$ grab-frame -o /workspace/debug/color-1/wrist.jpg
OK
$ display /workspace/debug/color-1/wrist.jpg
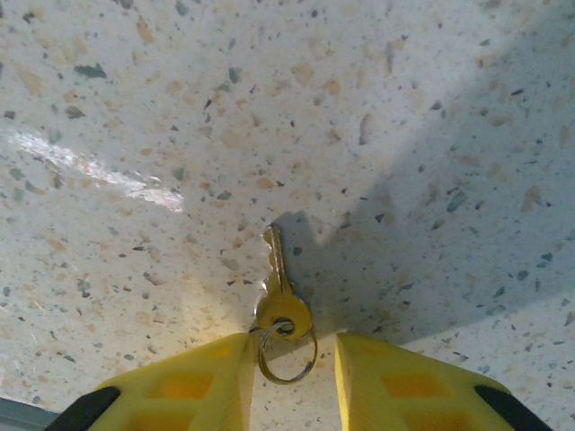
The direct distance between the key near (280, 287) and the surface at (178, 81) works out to 2.0 in.
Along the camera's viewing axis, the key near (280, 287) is 3.3 in out.
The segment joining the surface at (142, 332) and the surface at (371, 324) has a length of 2.4 in.
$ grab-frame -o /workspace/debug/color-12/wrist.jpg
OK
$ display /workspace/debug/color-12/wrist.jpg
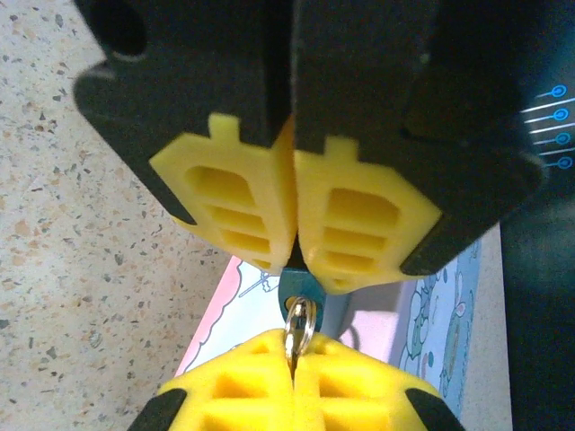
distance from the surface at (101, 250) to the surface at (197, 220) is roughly 3.3 in
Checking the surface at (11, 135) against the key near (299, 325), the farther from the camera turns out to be the surface at (11, 135).
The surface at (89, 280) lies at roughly 5.1 in from the camera.
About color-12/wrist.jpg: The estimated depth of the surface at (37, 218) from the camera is 4.7 in.
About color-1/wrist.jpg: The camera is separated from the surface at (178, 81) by 2.7 in.
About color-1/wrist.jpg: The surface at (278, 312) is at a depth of 3.4 in.
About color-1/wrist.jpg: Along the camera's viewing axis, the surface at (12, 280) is 3.4 in out.
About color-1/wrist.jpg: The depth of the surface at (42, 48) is 2.6 in.
